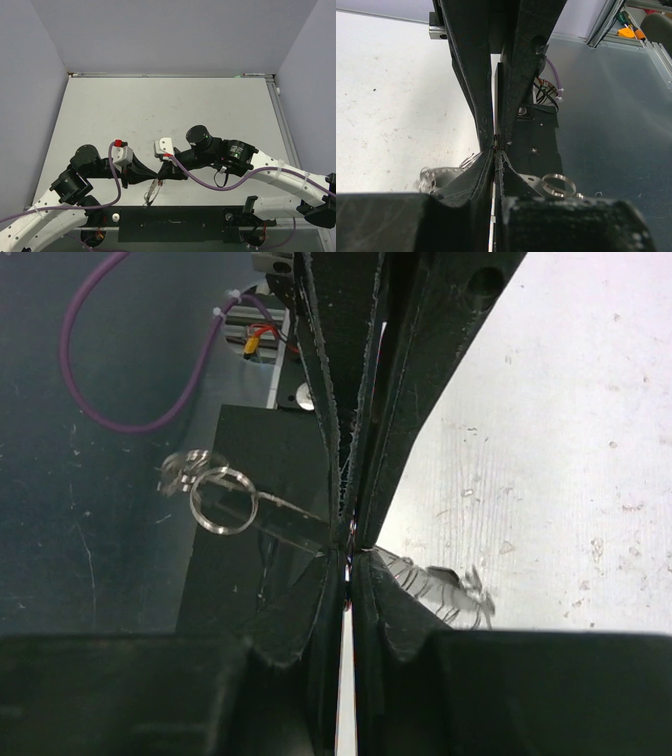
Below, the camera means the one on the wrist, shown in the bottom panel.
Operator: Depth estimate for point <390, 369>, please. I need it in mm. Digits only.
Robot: 109
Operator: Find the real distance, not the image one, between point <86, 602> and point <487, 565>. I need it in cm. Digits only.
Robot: 36
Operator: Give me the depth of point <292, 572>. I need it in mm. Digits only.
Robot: 407
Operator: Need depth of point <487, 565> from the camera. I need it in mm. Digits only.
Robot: 396
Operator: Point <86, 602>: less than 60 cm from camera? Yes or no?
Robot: yes
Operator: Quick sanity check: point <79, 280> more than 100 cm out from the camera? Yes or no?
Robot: no
